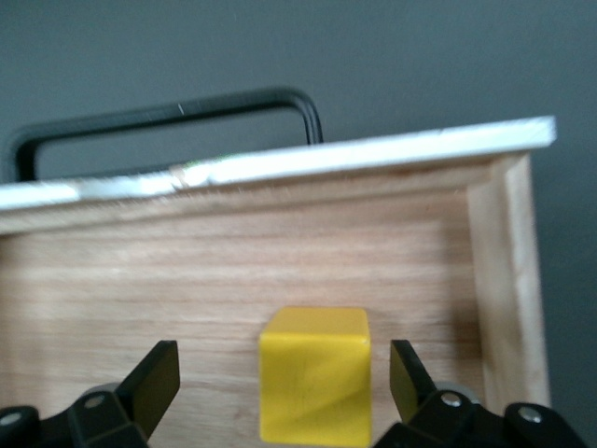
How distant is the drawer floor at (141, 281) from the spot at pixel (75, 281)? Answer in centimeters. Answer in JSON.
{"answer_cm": 4.4}
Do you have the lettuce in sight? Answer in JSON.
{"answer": false}
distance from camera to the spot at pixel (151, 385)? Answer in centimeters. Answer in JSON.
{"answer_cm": 12.7}
